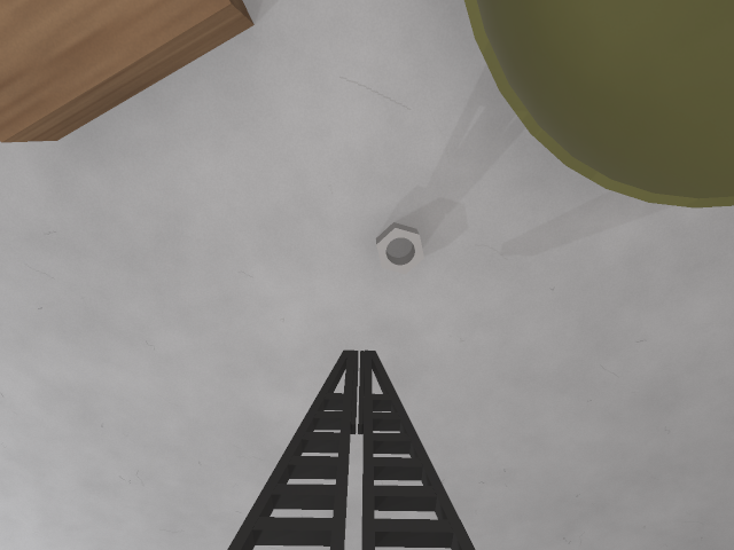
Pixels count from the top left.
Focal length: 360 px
The straight-line distance between the gripper tips and the block is 13.9 centimetres.
Relative to where the gripper currently aims, the nut lies 2.1 centimetres right and 3.1 centimetres up.
Counting only the direction the gripper points, the nut is ahead of the jaw tips by 2.9 centimetres.
